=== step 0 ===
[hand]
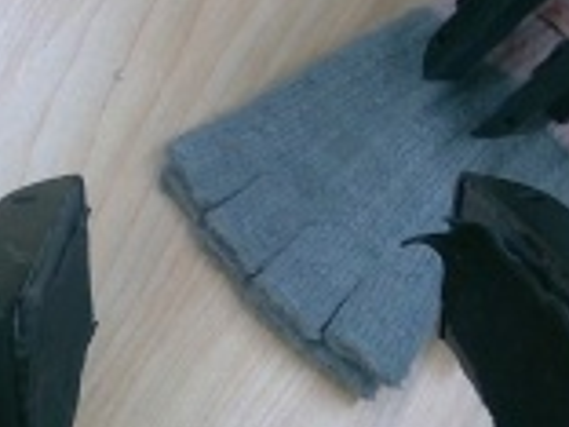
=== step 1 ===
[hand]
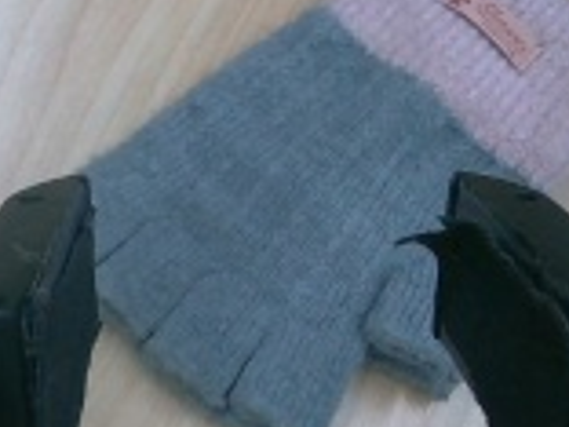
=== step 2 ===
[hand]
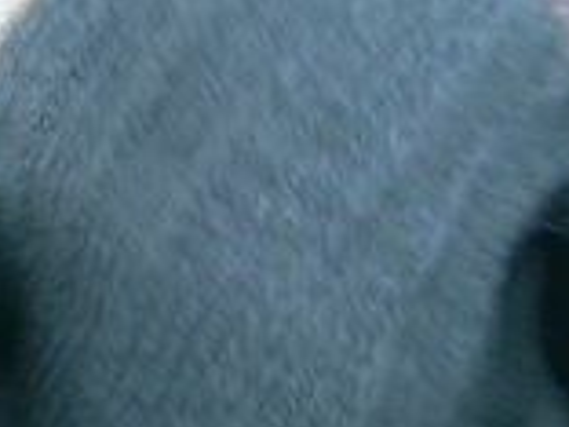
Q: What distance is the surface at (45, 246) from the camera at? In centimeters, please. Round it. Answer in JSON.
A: {"result_cm": 9}
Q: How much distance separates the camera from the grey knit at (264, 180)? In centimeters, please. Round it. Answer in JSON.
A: {"result_cm": 9}
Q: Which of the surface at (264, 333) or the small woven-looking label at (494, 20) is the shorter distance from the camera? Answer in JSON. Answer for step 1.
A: {"result": "surface at (264, 333)"}
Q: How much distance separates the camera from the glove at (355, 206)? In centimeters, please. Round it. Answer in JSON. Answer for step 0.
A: {"result_cm": 25}
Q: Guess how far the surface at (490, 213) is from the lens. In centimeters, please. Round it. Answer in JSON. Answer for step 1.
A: {"result_cm": 10}
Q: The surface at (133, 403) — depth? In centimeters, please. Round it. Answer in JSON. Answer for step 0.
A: {"result_cm": 22}
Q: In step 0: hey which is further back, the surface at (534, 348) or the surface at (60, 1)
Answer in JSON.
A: {"result": "surface at (60, 1)"}
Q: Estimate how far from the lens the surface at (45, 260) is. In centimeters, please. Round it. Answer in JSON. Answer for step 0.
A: {"result_cm": 9}
